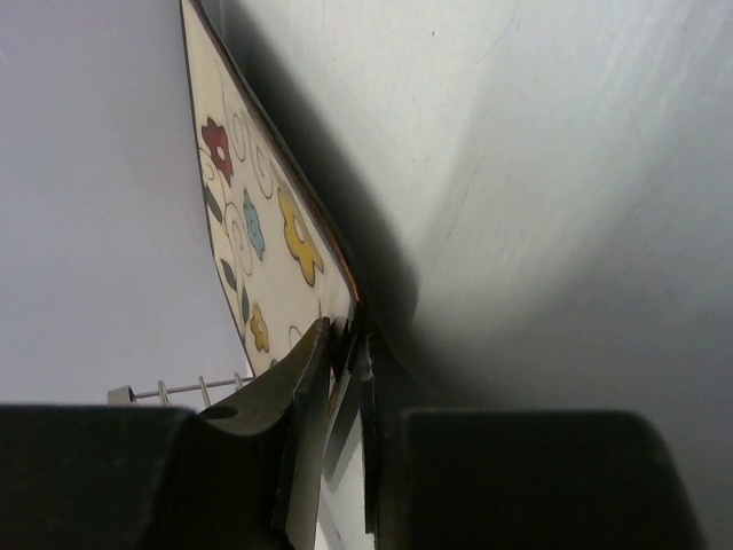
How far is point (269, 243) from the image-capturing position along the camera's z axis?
212mm

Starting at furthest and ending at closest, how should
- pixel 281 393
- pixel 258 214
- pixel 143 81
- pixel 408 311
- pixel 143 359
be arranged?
1. pixel 143 359
2. pixel 143 81
3. pixel 258 214
4. pixel 408 311
5. pixel 281 393

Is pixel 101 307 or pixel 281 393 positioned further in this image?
pixel 101 307

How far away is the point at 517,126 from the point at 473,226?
2.3 centimetres

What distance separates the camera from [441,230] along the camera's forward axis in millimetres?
104

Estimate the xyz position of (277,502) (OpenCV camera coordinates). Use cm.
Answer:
(-1.3, 3.2, 6.4)

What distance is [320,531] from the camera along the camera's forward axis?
1.094 feet

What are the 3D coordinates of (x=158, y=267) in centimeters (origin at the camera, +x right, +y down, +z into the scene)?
(-17.2, -1.2, 36.8)

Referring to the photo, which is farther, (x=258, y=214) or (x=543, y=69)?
(x=258, y=214)

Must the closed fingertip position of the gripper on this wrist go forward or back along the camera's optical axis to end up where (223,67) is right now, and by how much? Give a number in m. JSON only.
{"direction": "forward", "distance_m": 0.040}

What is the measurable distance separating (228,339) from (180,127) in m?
0.253

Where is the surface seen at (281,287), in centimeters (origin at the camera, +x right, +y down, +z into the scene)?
(-4.1, 0.2, 21.3)

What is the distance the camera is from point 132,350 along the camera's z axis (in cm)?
42.5

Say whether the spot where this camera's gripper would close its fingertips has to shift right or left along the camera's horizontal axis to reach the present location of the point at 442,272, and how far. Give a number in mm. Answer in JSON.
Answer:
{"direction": "right", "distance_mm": 24}

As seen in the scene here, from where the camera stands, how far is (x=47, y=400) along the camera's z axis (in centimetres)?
42.0

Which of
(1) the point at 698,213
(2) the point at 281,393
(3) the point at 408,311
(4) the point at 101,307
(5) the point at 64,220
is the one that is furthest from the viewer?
(4) the point at 101,307

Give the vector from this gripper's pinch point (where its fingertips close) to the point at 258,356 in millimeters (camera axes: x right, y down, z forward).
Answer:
(-67, 34, 154)

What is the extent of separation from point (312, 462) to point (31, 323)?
0.361 meters

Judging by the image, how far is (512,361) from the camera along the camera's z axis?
92mm

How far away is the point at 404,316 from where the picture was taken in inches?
5.14

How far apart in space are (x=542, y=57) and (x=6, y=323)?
0.414 metres

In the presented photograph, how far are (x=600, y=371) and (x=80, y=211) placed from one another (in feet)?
1.089

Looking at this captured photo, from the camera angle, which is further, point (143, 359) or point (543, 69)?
point (143, 359)

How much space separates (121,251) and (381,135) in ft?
0.963

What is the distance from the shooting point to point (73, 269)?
333mm

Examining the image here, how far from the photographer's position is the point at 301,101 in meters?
0.163

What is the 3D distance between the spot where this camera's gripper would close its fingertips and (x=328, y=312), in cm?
1.0
